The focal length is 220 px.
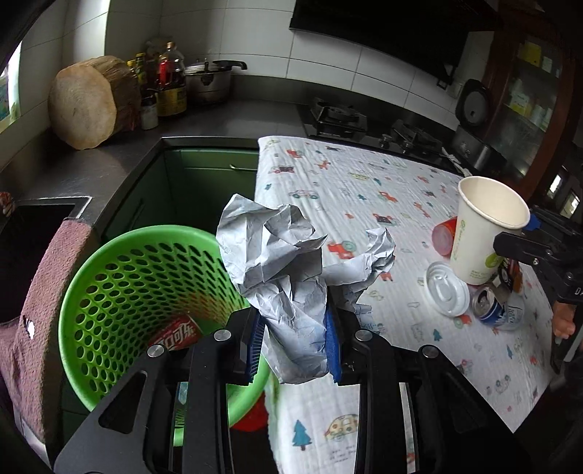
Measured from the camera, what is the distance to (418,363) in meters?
0.061

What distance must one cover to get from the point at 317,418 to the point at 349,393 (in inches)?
1.68

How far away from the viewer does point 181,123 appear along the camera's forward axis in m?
0.601

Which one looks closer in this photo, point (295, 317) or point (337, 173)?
point (295, 317)

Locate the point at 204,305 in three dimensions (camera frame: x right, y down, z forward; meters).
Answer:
(-0.162, 0.126, 0.371)

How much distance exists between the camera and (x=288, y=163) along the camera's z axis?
462mm

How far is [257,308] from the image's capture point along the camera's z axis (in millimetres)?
95

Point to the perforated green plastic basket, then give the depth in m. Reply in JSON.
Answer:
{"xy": [109, 276], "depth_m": 0.233}

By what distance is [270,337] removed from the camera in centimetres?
9.9

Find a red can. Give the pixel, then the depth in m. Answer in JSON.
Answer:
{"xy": [179, 334], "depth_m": 0.333}

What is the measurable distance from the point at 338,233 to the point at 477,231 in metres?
0.219

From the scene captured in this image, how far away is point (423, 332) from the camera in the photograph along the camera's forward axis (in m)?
0.237

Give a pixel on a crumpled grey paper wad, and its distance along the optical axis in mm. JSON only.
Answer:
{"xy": [276, 263], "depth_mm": 89}

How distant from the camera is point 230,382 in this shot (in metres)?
0.064

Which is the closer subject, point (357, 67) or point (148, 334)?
point (148, 334)

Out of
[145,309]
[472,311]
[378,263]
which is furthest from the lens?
[145,309]

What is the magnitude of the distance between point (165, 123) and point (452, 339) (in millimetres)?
903

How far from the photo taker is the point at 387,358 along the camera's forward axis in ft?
0.206

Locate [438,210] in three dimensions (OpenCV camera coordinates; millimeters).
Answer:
(345, -60, 455)

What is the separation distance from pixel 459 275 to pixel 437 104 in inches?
51.54
